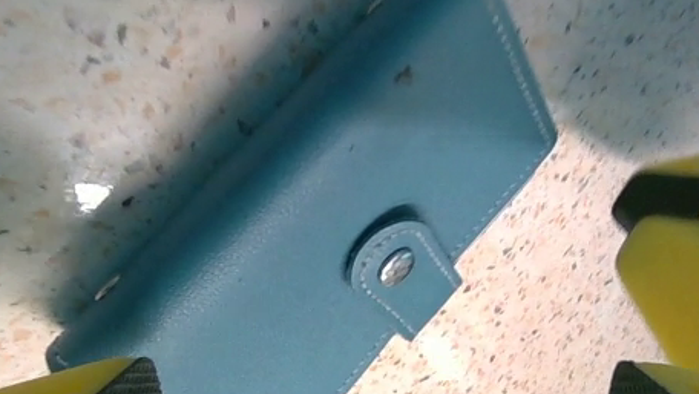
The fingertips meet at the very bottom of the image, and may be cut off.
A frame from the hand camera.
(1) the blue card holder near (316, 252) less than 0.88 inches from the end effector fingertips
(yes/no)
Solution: No.
